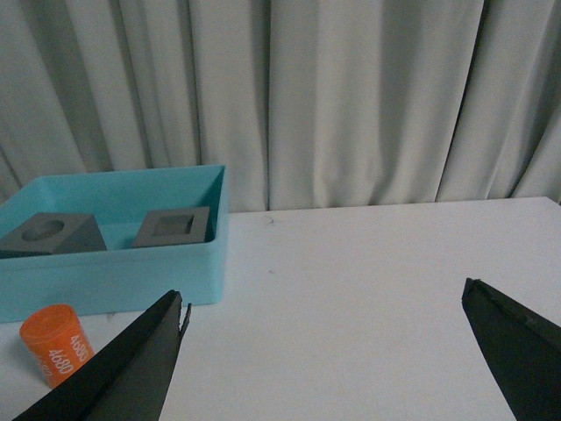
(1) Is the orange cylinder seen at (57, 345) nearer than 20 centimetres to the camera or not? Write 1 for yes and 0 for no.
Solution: 0
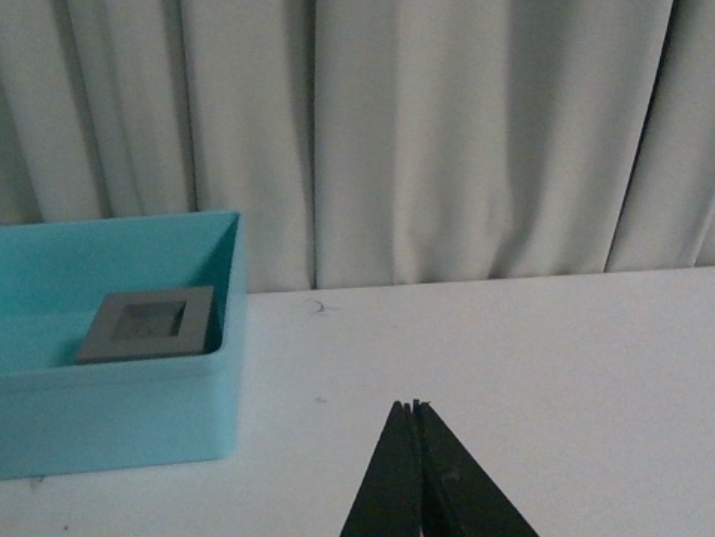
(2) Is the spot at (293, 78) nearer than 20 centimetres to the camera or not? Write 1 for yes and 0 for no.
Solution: 0
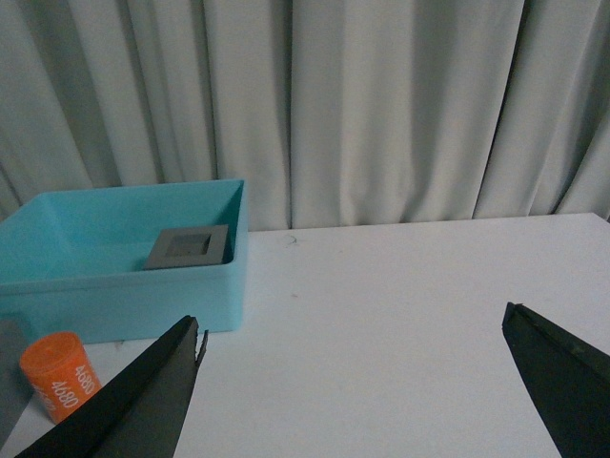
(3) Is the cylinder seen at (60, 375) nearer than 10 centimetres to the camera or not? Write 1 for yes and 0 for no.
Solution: 0
